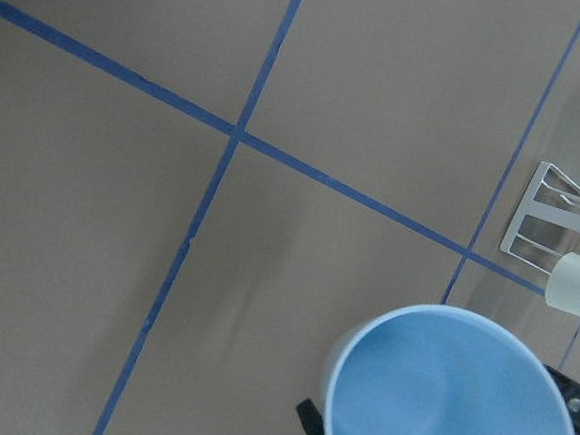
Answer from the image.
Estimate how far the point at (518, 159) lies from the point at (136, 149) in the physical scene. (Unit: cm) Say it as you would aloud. Fifty-two centimetres.
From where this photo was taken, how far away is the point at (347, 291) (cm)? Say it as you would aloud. Sixty-six centimetres.
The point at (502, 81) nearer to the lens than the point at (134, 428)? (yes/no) No.
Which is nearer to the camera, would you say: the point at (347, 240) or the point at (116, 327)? The point at (116, 327).
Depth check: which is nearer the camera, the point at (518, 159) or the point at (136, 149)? The point at (136, 149).
